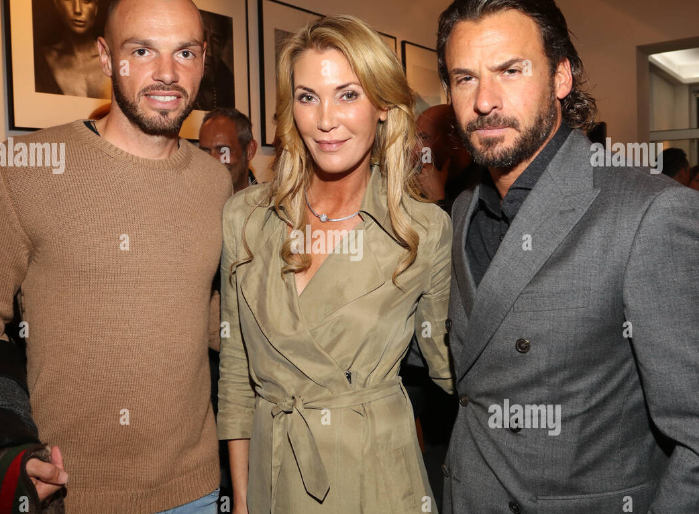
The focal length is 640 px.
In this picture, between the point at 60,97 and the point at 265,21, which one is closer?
the point at 60,97

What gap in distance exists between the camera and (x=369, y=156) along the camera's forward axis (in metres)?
2.11

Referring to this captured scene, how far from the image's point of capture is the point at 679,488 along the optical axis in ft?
4.41

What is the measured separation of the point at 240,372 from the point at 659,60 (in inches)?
392

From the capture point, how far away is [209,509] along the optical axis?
75.8 inches

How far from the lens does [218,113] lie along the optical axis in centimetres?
376

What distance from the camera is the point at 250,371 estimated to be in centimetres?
201

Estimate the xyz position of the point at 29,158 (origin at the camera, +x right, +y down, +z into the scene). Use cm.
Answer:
(-92, -28, 180)

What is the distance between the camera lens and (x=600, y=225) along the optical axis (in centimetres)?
149

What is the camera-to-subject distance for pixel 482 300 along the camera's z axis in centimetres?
163

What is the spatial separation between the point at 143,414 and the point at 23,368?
0.34 metres

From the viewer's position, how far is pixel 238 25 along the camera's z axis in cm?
478

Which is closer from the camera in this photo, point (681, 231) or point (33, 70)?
point (681, 231)

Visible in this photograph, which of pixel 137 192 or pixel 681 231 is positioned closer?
pixel 681 231

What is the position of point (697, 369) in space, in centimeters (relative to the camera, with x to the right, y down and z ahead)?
(71, 23, 133)

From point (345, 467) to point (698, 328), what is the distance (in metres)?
0.96

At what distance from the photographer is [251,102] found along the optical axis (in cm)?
491

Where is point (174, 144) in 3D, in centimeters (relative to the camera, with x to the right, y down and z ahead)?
(-55, -36, 201)

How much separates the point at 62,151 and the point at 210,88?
2815 mm

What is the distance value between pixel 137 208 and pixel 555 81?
4.01 feet

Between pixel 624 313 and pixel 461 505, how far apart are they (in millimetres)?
666

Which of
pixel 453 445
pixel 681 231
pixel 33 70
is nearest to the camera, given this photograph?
pixel 681 231

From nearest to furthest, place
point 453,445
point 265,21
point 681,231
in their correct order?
point 681,231 < point 453,445 < point 265,21
